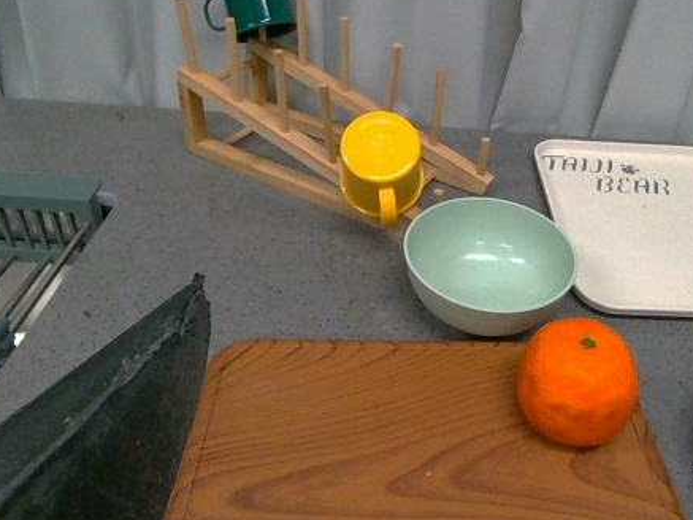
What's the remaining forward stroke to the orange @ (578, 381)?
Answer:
Roughly 7.4 inches ahead of the tips.
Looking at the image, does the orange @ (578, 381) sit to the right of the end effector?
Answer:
Yes.
